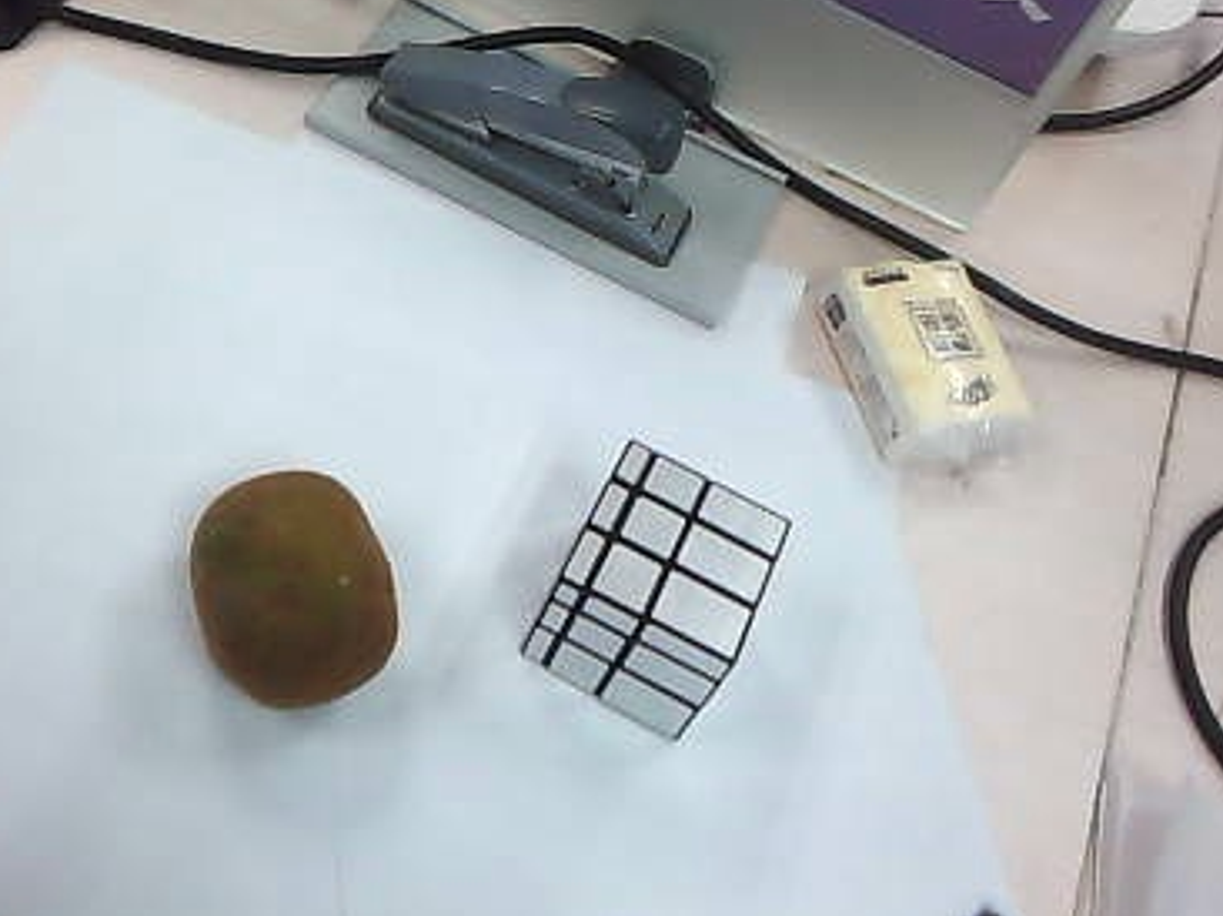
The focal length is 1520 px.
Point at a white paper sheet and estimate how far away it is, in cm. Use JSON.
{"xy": [449, 907], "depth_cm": 44.5}
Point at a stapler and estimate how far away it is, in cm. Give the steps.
Location: (583, 145)
Endpoints: (406, 43), (659, 174)
Size in pixels = √((659 - 406)² + (174 - 43)²) = 285 px
Physical size ≈ 11.5 cm
Distance = focal length × physical size / size in pixels = 1520 × 11.5 / 285 = 61.3 cm
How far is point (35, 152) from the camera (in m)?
0.57
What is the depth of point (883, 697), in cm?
51.6
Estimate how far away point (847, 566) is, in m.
0.54
